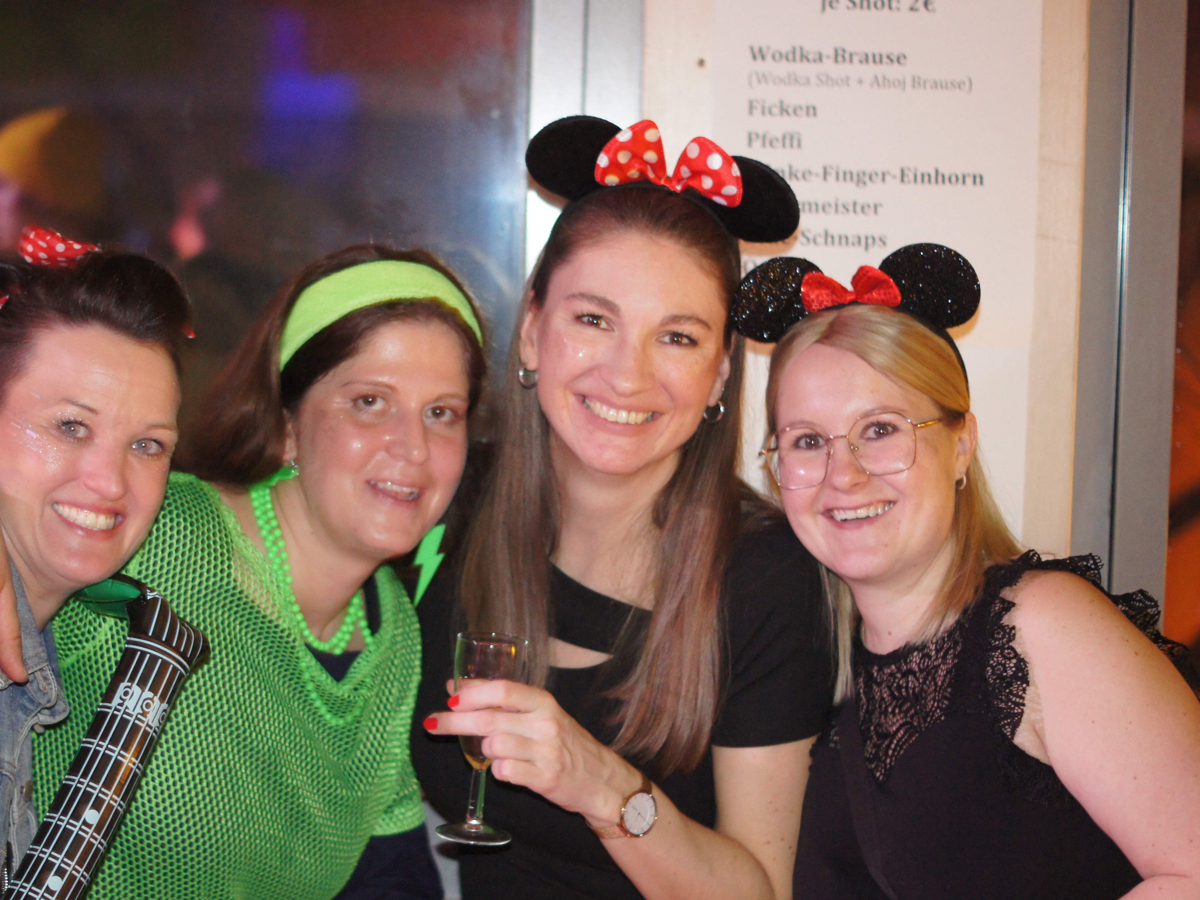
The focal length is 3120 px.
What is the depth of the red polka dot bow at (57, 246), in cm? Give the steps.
Edges: (23, 227), (95, 251)
True span ≈ 5.5 cm
Apparent span = sqrt((95 - 23)^2 + (251 - 227)^2) = 76 px
Depth = focal length * true span / apparent span = 3120 * 5.5 / 76 = 225.8 cm
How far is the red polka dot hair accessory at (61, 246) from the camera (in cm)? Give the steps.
Edges: (25, 226), (96, 251)
True span ≈ 5.4 cm
Apparent span = sqrt((96 - 25)^2 + (251 - 226)^2) = 75 px
Depth = focal length * true span / apparent span = 3120 * 5.4 / 75 = 224.6 cm
